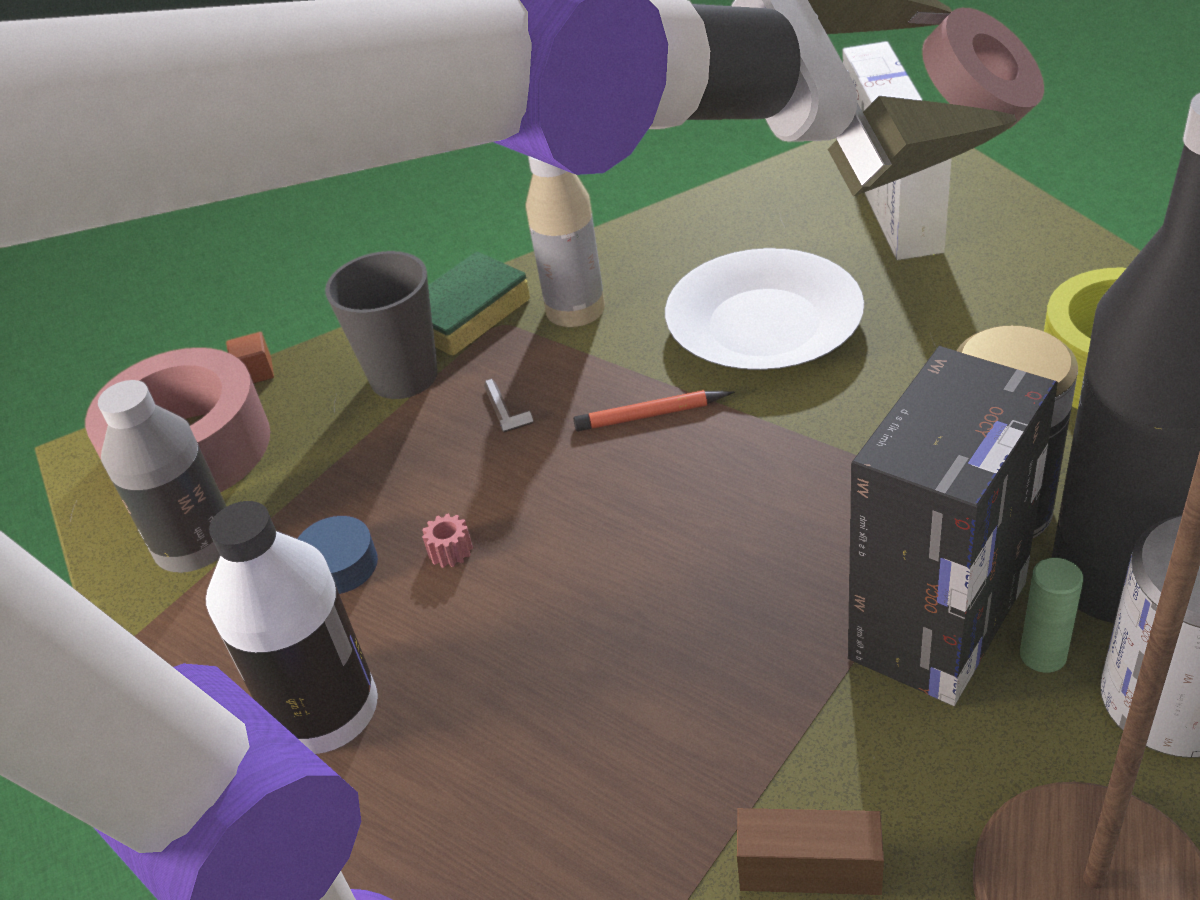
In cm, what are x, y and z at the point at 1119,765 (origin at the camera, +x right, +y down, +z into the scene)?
(21.6, 13.1, 53.1)

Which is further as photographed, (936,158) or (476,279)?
(476,279)

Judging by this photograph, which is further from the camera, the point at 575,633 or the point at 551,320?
the point at 551,320

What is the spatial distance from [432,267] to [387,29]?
2.36 metres

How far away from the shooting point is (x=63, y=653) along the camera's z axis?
0.37 meters

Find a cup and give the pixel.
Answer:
[390, 330]

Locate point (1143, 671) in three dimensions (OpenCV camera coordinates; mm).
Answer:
(208, 85, 489)

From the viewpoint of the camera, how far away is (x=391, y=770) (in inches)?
27.83

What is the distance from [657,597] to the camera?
2.539 ft

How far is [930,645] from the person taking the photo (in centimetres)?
67.1

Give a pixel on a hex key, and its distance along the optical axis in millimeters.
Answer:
[503, 409], 906 millimeters

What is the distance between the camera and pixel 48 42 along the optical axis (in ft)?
1.08

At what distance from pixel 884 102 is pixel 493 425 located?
0.40 m

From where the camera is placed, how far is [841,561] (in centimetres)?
77.7

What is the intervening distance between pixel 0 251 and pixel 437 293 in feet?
7.97

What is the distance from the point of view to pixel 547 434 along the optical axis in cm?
89.3

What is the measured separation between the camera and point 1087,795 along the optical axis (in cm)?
63.1

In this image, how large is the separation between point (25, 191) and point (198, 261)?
269.5 centimetres

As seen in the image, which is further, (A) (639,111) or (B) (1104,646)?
(B) (1104,646)
